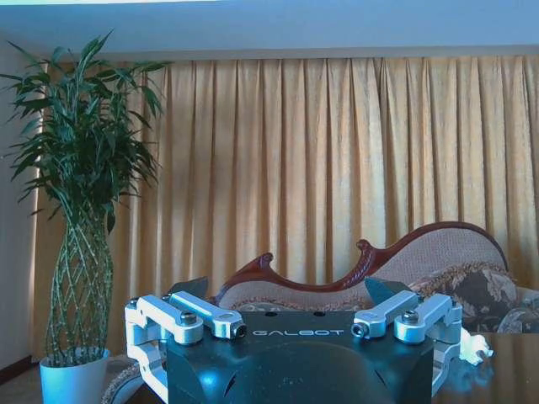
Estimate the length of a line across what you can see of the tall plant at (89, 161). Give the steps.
Physical size ~ 155.5 cm
Edges: (80, 52), (106, 337)
Size in the image = sqrt((106 - 80)**2 + (337 - 52)**2) = 286 px
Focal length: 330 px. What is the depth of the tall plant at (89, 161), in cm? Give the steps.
Depth = focal length * physical size / size in the image = 330 * 155.5 / 286 = 179.4 cm
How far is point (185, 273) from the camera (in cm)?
249.6
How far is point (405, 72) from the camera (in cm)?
254.2
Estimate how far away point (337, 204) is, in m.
2.46
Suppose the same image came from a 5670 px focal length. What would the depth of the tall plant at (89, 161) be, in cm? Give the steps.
Depth = focal length * physical size / size in the image = 5670 * 155.5 / 286 = 3082.8 cm
